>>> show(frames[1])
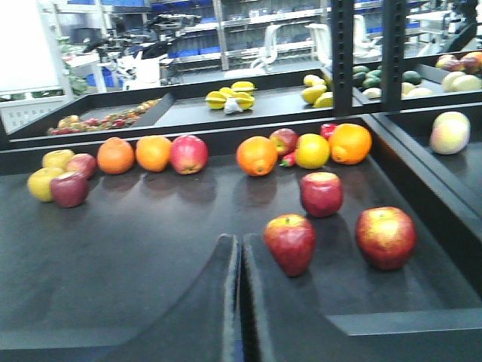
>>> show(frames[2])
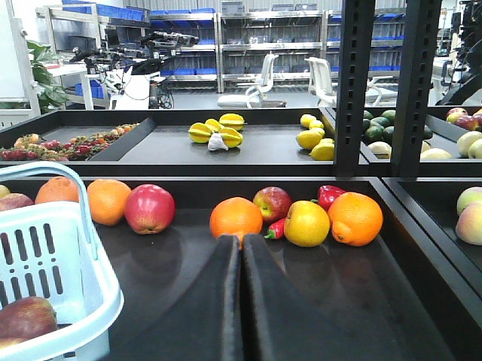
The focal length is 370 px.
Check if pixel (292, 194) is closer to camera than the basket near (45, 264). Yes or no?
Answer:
no
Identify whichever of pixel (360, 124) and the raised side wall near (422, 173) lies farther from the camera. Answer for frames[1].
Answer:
pixel (360, 124)
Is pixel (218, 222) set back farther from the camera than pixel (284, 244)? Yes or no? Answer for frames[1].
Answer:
yes
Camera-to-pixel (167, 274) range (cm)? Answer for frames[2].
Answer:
60.6 cm
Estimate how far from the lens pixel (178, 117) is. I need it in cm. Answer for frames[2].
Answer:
159.7 cm
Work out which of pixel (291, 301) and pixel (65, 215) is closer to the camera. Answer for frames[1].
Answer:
pixel (291, 301)
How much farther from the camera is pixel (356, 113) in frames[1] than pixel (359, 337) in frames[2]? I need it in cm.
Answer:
60.3 cm
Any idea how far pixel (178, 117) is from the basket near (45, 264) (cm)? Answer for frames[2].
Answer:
114.7 cm
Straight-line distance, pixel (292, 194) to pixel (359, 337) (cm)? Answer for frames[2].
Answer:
37.8 cm
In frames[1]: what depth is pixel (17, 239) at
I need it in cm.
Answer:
71.9 cm
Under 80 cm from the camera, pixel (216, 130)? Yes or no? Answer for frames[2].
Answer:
no
